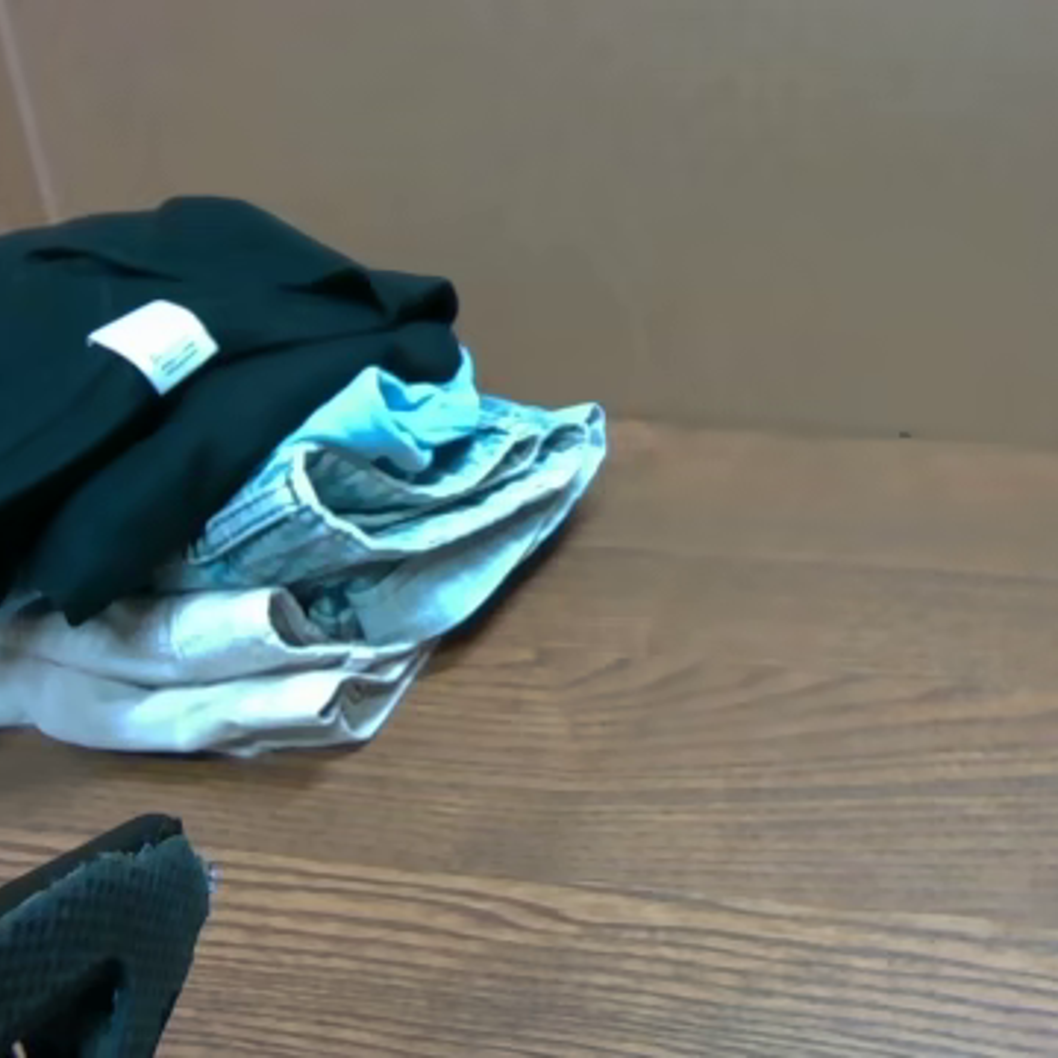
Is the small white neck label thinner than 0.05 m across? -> Yes
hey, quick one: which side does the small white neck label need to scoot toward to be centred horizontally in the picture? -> Right
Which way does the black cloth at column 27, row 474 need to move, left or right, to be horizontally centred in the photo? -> Right
